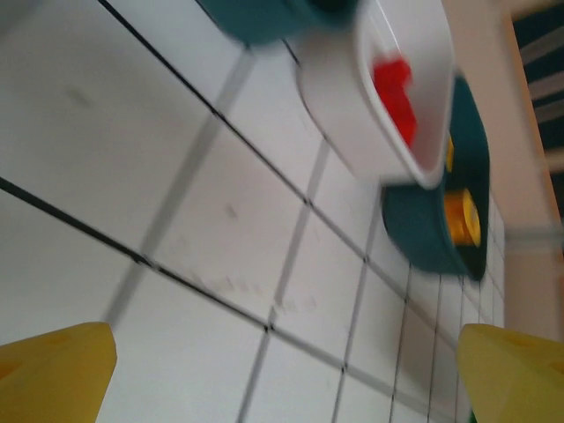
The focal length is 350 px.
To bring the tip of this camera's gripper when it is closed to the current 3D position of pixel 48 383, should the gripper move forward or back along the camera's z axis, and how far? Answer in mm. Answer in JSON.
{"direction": "back", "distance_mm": 24}

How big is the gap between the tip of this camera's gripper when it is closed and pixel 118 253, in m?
0.10

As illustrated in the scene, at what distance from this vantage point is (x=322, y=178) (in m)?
0.29

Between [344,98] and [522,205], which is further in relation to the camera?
[522,205]

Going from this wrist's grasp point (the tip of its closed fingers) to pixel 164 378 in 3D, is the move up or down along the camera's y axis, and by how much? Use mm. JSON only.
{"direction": "down", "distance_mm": 48}

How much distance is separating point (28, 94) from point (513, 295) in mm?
959

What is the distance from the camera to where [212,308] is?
0.651 feet

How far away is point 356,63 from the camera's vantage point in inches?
9.11

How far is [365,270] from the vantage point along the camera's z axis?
331 millimetres

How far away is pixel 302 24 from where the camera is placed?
0.19m

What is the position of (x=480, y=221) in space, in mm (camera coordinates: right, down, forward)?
(257, 10, 444)

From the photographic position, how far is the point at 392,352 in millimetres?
354

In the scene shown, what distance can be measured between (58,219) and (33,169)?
0.073ft

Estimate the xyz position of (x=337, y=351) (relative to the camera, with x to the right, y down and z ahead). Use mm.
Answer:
(46, 112, 283)

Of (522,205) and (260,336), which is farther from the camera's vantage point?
(522,205)

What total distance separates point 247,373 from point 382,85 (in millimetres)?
315

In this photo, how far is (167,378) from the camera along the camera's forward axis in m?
0.17

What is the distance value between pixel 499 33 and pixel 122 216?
1.891 feet

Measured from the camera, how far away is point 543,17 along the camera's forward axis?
467 millimetres

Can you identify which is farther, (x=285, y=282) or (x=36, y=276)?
(x=285, y=282)

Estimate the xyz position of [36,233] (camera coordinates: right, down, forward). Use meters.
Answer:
(-0.098, 0.008, 0.139)

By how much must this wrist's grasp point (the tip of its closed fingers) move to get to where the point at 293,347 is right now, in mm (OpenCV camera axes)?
(8, 61, 152)

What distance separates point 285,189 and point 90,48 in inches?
5.71

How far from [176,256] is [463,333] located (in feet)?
0.46

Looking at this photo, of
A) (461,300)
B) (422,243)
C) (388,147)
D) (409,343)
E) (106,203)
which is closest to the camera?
(106,203)

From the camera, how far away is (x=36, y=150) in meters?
0.14

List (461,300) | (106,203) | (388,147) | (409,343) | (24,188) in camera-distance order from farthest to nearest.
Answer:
1. (461,300)
2. (409,343)
3. (388,147)
4. (106,203)
5. (24,188)
